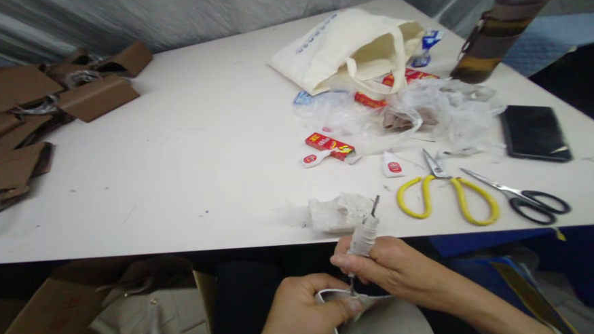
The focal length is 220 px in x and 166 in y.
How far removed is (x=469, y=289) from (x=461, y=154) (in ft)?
0.983

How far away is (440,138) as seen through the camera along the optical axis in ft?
1.470

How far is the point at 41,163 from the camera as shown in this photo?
1.939 feet

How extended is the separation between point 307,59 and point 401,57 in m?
0.243

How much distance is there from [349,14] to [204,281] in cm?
98.5

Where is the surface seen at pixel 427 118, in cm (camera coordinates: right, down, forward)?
(25.8, -13.3, 44.5)

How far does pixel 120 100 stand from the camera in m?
0.751

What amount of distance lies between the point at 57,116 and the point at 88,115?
0.173 meters

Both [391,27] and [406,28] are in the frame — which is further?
[406,28]

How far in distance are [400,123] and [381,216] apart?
24.6 centimetres

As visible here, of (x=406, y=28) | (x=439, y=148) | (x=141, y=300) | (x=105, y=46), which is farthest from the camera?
(x=105, y=46)

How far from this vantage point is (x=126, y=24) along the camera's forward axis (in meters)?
0.897

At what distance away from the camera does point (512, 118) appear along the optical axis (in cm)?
43.8

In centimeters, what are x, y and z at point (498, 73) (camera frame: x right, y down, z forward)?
(47.3, -29.7, 53.0)

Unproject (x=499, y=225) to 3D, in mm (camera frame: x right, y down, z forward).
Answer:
(292, 111, 349)

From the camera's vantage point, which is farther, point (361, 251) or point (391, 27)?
point (391, 27)

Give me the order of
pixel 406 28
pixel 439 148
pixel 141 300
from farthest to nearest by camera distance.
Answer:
pixel 141 300 > pixel 406 28 > pixel 439 148

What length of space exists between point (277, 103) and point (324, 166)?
305mm

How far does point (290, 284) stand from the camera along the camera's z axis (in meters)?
0.264

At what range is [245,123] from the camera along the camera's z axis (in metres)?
0.574

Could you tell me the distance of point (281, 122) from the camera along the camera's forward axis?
0.546 meters

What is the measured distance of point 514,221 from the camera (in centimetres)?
34.9

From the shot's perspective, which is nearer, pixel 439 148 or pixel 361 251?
pixel 361 251
